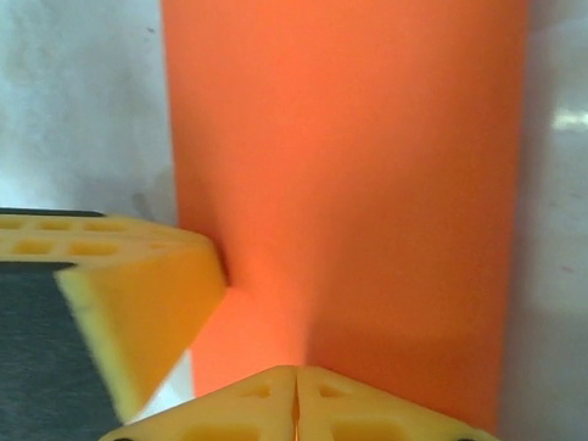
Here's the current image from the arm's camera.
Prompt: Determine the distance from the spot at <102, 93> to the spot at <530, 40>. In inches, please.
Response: 4.9 in

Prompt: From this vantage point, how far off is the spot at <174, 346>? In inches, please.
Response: 4.0 in

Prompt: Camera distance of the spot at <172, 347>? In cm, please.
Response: 10.1 cm

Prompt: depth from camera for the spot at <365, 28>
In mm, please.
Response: 81 mm

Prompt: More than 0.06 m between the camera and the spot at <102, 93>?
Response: yes

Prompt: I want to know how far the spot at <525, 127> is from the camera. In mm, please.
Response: 68 mm

